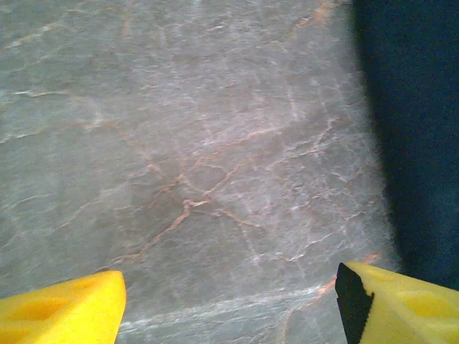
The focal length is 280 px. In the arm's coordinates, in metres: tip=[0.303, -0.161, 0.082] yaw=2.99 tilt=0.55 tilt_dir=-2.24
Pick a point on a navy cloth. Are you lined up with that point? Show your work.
Navy cloth: at (407, 39)
Going straight down, the gripper lands at: (195, 236)
Error right in the picture: about 0.148 m
Error up in the picture: about 0.127 m
Picture right, in the arm's axes = (cos(yaw), sin(yaw)) = (cos(2.99), sin(2.99)) = (-0.989, 0.151)
Picture up, in the arm's axes = (-sin(yaw), cos(yaw)) = (-0.151, -0.989)
Move = error right * picture right + error up * picture up = 0.148 * (-0.989, 0.151) + 0.127 * (-0.151, -0.989) = (-0.166, -0.103) m
New position = tip + move = (0.303, -0.161) + (-0.166, -0.103) = (0.137, -0.264) m
Length of the move = sqrt((-0.166)^2 + (-0.103)^2) = 0.195 m
Lined up (within 0.02 m)? 0.195 >= 0.02, so no
